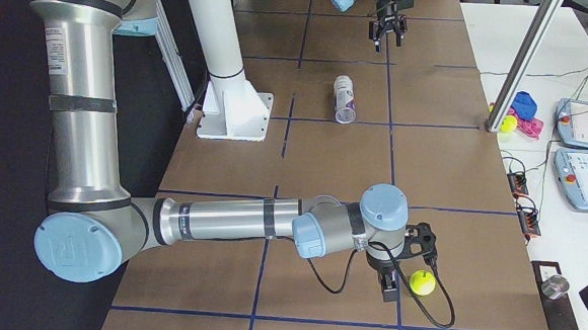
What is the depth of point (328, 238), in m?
0.609
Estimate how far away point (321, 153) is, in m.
1.373
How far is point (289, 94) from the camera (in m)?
1.564
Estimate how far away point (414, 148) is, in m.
1.393
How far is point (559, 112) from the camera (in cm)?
162.2
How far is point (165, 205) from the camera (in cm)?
72.4
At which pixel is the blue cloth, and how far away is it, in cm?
(524, 105), 165.8 cm
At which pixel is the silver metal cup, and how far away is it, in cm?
(554, 286), 108.0 cm
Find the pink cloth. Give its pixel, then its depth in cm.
(533, 128), 157.1 cm
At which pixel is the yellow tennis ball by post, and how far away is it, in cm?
(509, 122), 154.5 cm
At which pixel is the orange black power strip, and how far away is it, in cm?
(528, 218), 128.8 cm
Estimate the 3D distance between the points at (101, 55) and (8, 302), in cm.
59.2
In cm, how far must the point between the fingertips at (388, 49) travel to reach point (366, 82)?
26.4
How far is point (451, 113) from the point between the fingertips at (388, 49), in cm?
36.9
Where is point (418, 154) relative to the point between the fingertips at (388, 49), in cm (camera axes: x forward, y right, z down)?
1.3, 11.0, 38.0
